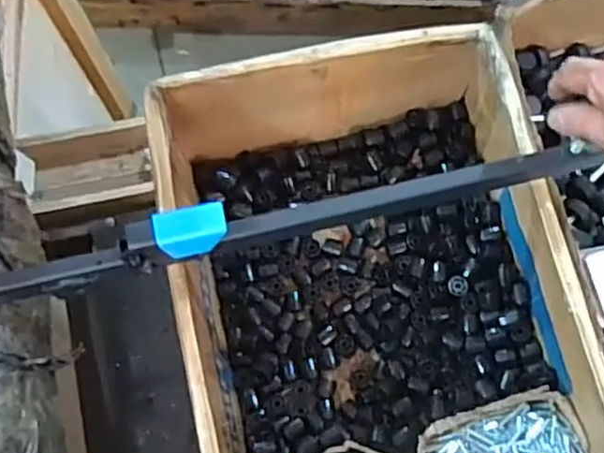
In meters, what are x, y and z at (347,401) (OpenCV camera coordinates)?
(0.050, 0.186, 0.724)

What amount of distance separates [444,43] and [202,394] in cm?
40.4

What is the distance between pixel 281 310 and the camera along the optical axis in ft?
2.494

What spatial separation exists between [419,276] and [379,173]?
13.3 centimetres

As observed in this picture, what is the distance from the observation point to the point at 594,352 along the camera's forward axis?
565 mm

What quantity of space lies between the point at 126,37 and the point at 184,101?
1247 millimetres

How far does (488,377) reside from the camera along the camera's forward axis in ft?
2.294

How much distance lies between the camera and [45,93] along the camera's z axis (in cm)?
119.8

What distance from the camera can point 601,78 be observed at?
0.476 metres

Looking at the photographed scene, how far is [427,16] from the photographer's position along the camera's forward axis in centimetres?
178.1

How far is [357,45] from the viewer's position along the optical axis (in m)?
0.705

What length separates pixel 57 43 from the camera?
1.224m

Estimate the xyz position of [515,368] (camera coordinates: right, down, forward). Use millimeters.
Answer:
(224, 148, 697)

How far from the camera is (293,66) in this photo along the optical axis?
69.9 centimetres

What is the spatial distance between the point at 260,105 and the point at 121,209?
24.5 centimetres

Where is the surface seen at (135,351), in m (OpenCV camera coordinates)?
(-0.193, 0.149, 0.832)
